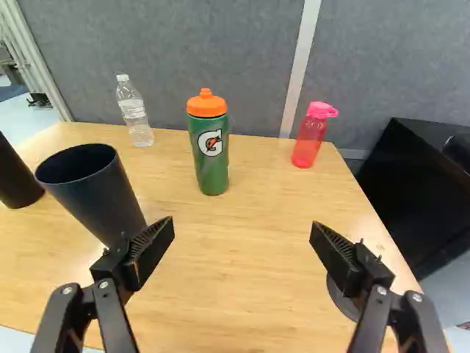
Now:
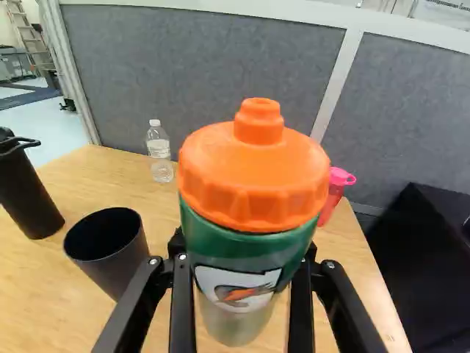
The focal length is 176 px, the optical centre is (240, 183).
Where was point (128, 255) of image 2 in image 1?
[107, 182]
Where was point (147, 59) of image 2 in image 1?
[106, 11]
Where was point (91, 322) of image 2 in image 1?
[85, 268]
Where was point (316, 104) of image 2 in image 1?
[293, 41]
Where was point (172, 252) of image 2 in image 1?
moved
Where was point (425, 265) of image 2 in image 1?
[410, 191]
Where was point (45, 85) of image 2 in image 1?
[8, 83]
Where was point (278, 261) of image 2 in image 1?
moved
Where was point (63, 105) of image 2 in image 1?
[30, 101]
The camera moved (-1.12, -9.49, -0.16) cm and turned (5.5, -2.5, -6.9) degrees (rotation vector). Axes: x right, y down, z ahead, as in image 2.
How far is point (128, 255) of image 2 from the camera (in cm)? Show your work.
Same point in image 1: (107, 182)
Lens distortion: small
Without the rotation = (107, 182) rotated by (-5.5, 2.5, 6.9) degrees = (119, 184)
Disparity in y = 184 - 255 = -71 px
Pixels from centre = 184 - 183 = 1 px
Depth = (focal length × move down - pixels from centre × move ahead) / disparity = (176 × (-9.49) - 1 × (-0.16)) / (-71) = (-1670.24 - (-0.16)) / (-71) = -1670.08 / (-71) = 23.5 cm
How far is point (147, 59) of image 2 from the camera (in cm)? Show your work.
Same point in image 1: (106, 11)
Lens distortion: too large to triangulate
Depth by eye ≈ 54.3 cm
